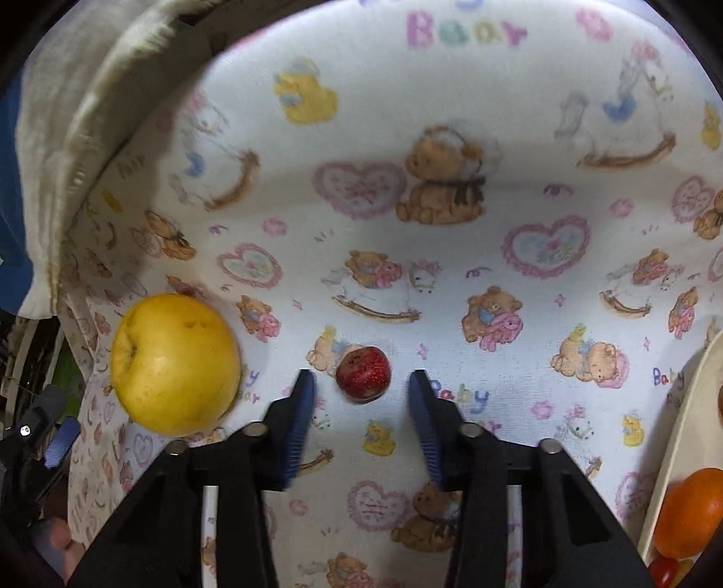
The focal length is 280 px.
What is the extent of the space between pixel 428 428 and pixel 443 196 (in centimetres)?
7.4

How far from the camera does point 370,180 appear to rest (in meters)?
0.077

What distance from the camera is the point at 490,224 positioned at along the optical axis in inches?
3.26

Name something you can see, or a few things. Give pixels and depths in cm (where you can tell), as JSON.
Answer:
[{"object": "small dark-red round fruit", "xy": [362, 374], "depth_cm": 12.1}, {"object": "big yellow apple", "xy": [175, 363], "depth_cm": 10.8}, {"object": "orange fruit", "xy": [692, 511]}]

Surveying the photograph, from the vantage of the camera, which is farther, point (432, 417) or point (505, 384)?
point (505, 384)

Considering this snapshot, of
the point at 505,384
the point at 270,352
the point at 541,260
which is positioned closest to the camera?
the point at 541,260

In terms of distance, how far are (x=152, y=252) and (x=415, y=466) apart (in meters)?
0.185

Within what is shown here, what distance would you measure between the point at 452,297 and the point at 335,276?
5.2cm

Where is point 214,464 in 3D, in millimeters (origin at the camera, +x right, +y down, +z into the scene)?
(-42, 45, 61)

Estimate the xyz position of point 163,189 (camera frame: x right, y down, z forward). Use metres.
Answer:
(-0.084, -0.049, 0.088)

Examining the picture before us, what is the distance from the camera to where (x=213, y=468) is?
0.060 m

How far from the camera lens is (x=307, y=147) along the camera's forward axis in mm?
69

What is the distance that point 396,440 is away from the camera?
0.118 metres

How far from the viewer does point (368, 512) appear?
0.102 m

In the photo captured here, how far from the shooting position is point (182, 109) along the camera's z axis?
0.059 meters

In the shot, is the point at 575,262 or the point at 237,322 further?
the point at 237,322

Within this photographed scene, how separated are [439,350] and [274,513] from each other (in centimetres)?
12.3

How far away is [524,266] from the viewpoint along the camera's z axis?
3.74 inches
